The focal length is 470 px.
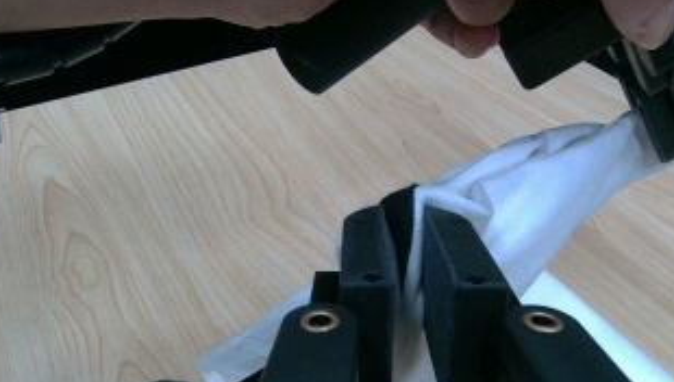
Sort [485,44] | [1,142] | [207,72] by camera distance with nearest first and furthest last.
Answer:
[485,44]
[1,142]
[207,72]

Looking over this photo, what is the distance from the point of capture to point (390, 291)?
0.077 m

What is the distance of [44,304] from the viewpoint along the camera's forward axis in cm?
24.7

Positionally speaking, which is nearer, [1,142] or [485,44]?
[485,44]

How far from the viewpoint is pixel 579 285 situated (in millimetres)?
267

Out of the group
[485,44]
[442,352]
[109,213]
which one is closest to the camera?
[442,352]

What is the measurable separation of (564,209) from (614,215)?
7.64 inches

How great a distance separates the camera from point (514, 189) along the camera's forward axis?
14.9cm

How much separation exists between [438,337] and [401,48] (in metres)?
0.427

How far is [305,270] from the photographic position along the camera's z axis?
0.882 feet

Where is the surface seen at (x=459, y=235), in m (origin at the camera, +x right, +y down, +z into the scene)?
(0.025, 0.009, 0.093)

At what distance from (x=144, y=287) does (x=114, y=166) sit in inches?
4.37

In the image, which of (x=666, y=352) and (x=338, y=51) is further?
(x=666, y=352)

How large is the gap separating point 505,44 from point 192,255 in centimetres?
20.7

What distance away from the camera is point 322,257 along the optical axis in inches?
10.89

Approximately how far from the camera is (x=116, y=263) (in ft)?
0.881

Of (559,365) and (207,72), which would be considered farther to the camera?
(207,72)

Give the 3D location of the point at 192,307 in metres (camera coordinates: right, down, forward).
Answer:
(-0.076, 0.062, 0.249)

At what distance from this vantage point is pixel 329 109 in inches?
15.35

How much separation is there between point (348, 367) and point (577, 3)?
0.391 ft

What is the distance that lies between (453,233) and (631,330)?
0.216m

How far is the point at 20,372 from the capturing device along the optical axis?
22.0cm

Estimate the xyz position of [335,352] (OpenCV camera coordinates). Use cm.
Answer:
(0.0, 2.2, 6.4)
